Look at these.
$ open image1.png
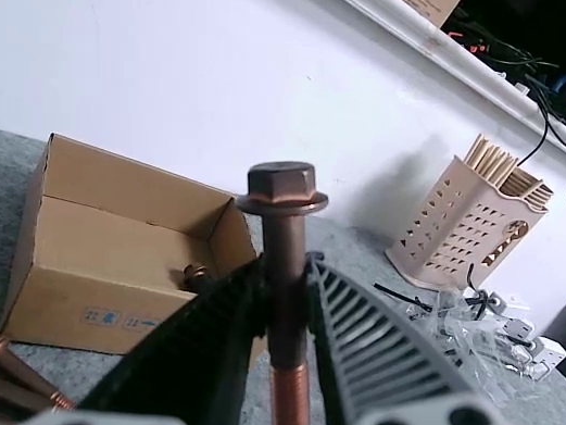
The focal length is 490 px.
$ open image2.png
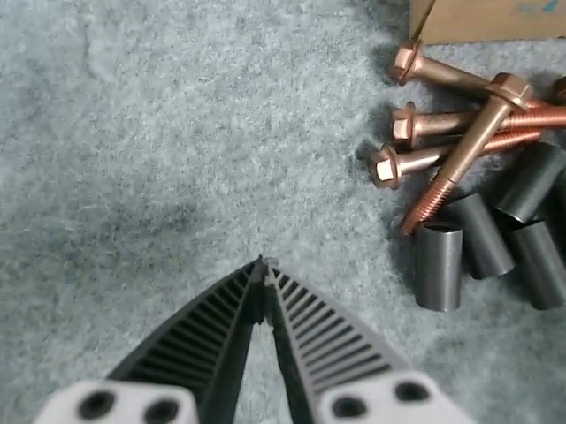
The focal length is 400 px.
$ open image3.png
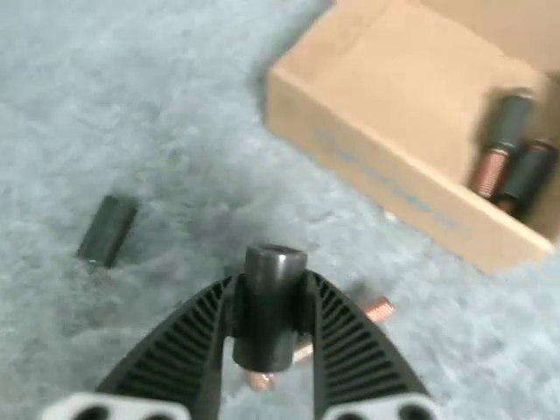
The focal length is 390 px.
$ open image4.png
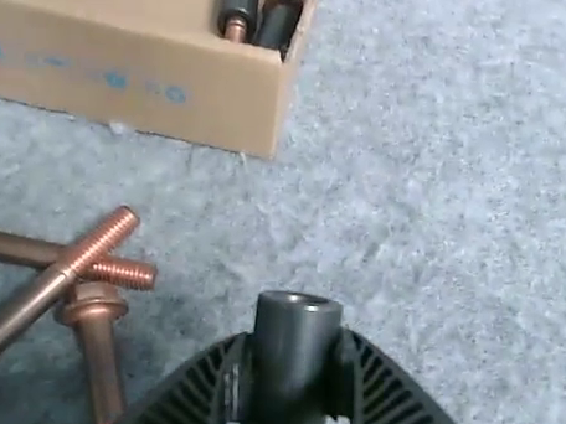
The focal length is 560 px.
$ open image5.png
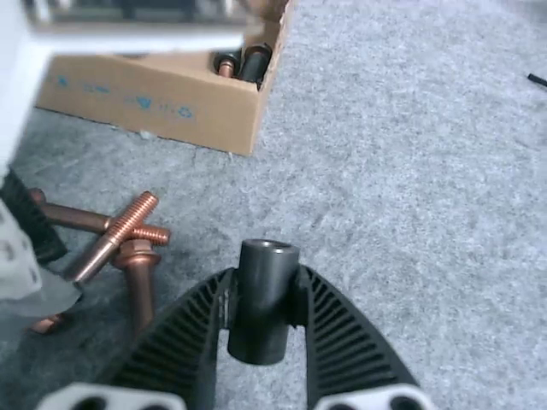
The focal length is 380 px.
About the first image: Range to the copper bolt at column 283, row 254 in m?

about 0.115 metres

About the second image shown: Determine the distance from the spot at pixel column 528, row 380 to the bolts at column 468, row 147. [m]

about 0.100 metres

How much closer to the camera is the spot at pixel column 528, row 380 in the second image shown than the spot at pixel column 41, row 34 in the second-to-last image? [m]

0.037 metres

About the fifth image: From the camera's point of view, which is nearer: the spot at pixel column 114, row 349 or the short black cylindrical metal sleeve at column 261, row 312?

the short black cylindrical metal sleeve at column 261, row 312

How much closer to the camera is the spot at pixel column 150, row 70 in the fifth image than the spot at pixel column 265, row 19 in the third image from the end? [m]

0.076 metres

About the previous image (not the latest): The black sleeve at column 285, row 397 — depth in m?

about 0.120 metres

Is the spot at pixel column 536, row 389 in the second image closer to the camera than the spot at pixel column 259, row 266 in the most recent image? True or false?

false

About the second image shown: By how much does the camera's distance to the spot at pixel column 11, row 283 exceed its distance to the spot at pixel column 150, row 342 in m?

about 0.100 metres

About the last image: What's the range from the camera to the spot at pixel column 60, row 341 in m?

about 0.163 metres

